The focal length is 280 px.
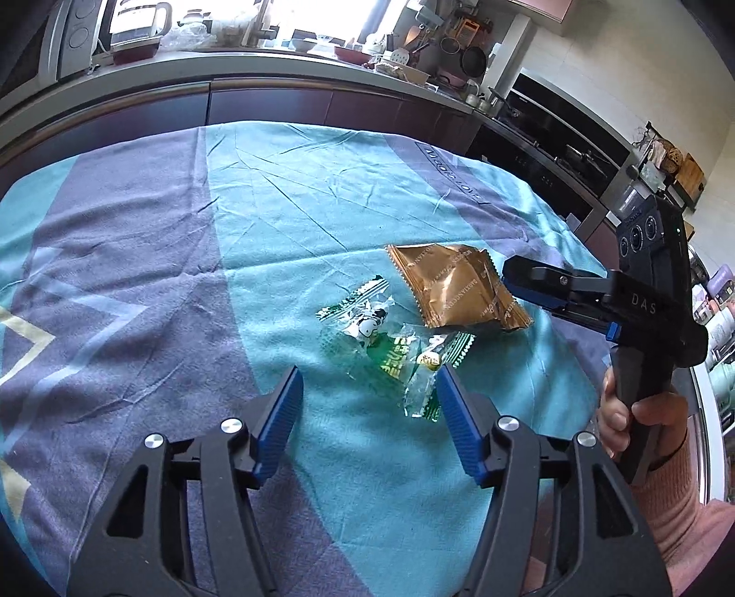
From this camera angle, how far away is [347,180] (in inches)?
10.41

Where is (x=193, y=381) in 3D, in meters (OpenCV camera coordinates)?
(-0.077, 0.037, 0.103)

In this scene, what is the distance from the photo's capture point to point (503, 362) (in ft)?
0.57

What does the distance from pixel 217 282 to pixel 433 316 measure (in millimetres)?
122

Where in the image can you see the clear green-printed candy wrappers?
[400, 349]

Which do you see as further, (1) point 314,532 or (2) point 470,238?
(2) point 470,238

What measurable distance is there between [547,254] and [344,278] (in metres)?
0.31

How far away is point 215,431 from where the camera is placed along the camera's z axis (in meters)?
0.07

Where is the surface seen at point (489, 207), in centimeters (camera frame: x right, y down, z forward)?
(16.4, -12.3, 34.9)

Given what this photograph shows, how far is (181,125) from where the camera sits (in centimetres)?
36.7

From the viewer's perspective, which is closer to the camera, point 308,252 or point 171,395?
point 171,395

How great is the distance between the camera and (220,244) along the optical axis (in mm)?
158

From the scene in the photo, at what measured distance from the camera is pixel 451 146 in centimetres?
134.0

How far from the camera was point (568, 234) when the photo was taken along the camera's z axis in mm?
445

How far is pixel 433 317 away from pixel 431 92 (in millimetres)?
1103

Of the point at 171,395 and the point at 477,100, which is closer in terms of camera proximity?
the point at 171,395

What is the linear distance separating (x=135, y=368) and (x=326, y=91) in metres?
0.73

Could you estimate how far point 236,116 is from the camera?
0.45 meters
